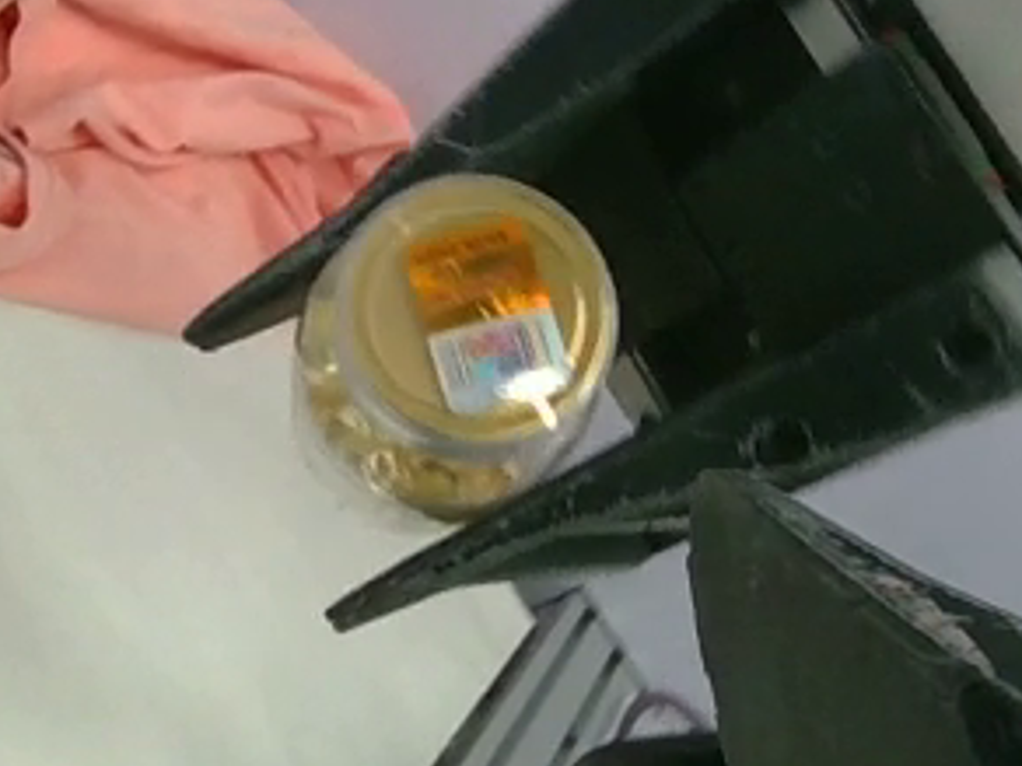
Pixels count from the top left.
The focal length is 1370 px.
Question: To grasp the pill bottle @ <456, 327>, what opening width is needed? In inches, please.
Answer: Approximately 1.7 inches.

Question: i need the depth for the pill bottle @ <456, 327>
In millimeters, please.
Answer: Approximately 191 millimeters.

